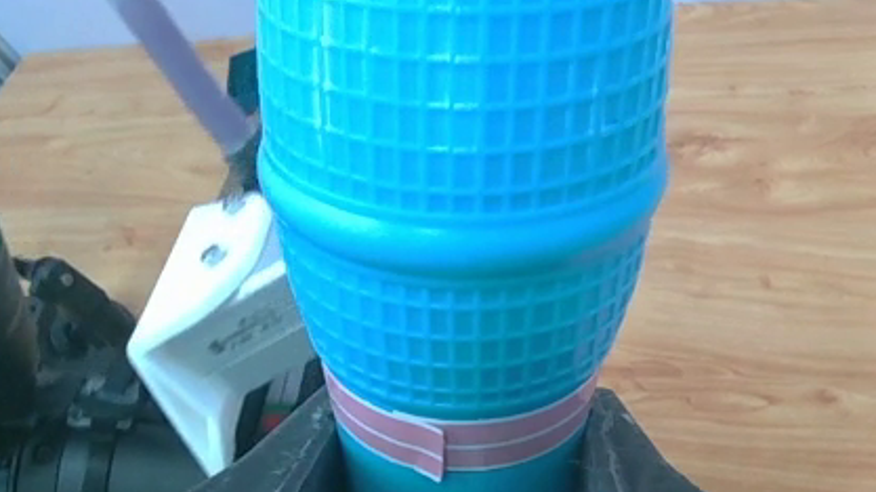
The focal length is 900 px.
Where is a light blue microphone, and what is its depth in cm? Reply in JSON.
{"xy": [463, 1], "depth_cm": 7.3}
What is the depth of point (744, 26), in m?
0.67
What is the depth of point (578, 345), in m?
0.10
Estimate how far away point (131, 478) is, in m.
0.24
